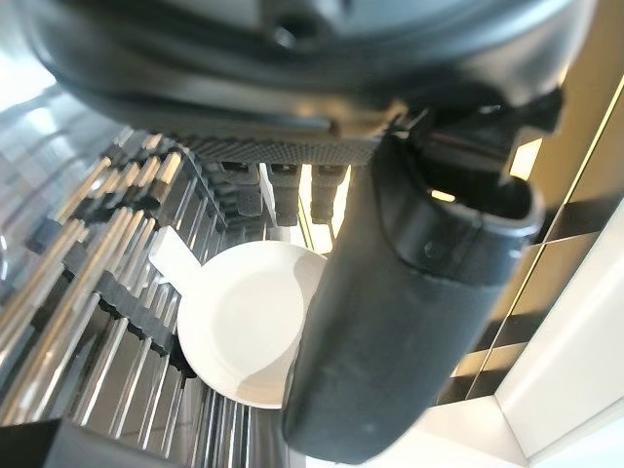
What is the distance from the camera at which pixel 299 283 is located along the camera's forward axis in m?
0.42

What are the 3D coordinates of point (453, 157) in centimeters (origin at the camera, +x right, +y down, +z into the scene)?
(2.3, -1.6, 5.3)

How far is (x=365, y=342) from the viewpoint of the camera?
64 millimetres

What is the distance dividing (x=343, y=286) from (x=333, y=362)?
2.0 cm

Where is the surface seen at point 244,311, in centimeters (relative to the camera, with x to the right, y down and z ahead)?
(-10.5, 8.2, 37.8)

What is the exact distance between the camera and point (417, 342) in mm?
61

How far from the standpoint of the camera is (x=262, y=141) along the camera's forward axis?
2.53 inches

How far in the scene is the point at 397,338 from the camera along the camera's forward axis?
0.06m

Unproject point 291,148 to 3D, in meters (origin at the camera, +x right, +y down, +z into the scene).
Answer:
(-0.008, -0.023, 0.068)

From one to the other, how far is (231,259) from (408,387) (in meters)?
0.37

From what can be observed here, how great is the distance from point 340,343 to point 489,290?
3.3 cm

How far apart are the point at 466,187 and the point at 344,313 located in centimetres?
3.5

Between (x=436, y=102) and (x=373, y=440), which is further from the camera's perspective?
(x=373, y=440)

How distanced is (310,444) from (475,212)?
8.1cm

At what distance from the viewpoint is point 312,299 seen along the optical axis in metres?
0.08

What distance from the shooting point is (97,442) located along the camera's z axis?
6.8cm

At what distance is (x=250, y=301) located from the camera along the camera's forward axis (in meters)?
0.39

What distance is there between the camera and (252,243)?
0.42 metres

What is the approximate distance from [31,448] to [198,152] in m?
0.08
